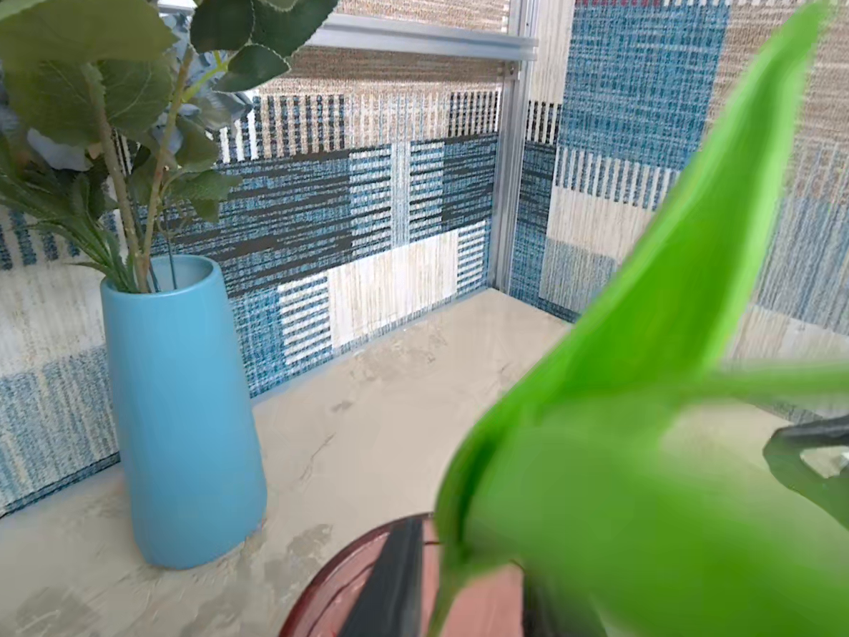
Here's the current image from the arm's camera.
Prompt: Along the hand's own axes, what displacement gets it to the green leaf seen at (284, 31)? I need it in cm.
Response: Left by 8.0 centimetres, up by 8.0 centimetres and forward by 17.6 centimetres.

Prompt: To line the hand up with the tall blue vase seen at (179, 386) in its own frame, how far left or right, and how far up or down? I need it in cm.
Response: Left by 19.3 centimetres and down by 12.4 centimetres.

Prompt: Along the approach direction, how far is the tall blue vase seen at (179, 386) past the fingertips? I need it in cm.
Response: 19.8 centimetres.

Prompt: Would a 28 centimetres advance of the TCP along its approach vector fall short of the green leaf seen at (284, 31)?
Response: No.

